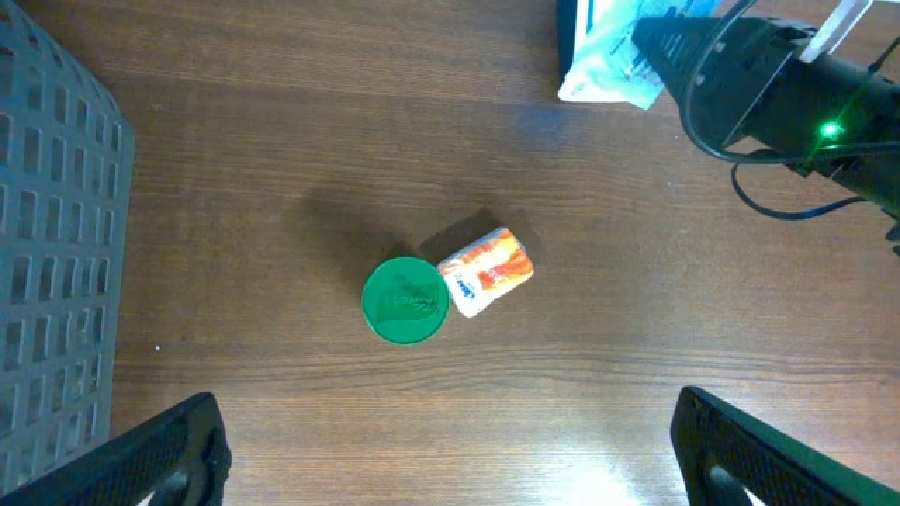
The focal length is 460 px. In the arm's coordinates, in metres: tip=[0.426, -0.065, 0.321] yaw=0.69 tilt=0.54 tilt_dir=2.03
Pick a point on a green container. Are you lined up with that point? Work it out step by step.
Green container: at (404, 290)
Spot straight below the gripper: (403, 320)
Offset right in the picture ≈ 0.000 m
Offset up in the picture ≈ 0.022 m
Picture right, in the arm's axes = (cos(yaw), sin(yaw)) = (cos(0.69), sin(0.69)) = (0.771, 0.637)
Picture up, in the arm's axes = (-sin(yaw), cos(yaw)) = (-0.637, 0.771)
Move = offset right × picture right + offset up × picture up = 0.000 × (0.771, 0.637) + 0.022 × (-0.637, 0.771) = (-0.014, 0.017) m
New position = tip + move = (0.426, -0.065) + (-0.014, 0.017) = (0.412, -0.048) m
Distance to move = √((-0.014)² + 0.017²) = 0.022 m
Lined up (within 0.02 m)? 0.022 ≥ 0.02, so no
